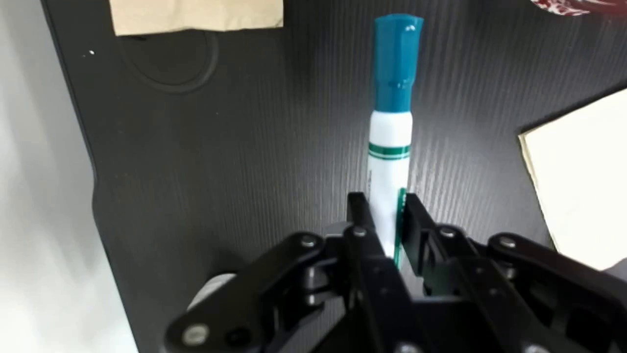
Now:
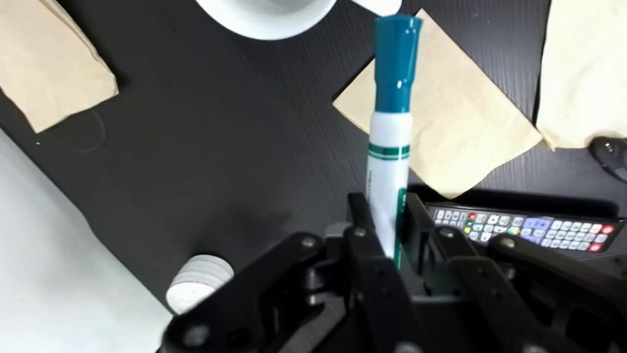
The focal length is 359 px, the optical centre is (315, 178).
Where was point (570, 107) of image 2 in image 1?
out of view
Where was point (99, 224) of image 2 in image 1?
[111, 195]
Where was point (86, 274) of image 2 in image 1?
[27, 259]
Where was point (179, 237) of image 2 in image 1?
[219, 243]
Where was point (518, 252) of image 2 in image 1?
on the gripper
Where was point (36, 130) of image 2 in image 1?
[117, 31]
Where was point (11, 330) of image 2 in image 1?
out of view
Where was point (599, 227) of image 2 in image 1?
out of view
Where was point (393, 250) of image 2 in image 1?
moved
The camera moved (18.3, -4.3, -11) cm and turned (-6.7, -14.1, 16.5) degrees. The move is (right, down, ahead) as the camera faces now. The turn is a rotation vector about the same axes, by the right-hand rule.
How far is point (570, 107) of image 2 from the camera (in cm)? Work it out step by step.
Same point in image 1: out of view, so can't triangulate
Depth by eye ≈ 31.9 cm
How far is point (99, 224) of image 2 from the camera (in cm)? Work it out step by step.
Same point in image 1: (111, 195)
Lens distortion: small
Without the rotation = (111, 195) rotated by (6.7, 14.1, -16.5) degrees = (221, 193)
Disparity in x = 221 - 99 = 122 px
Pixels from centre = 221 - 315 = -94 px
Depth = (focal length * move right - pixels from centre * move ahead) / disparity = (359 * 18.3 - (-94) * (-11)) / 122 = (6569.7 - 1034) / 122 = 5535.7 / 122 = 45.4 cm
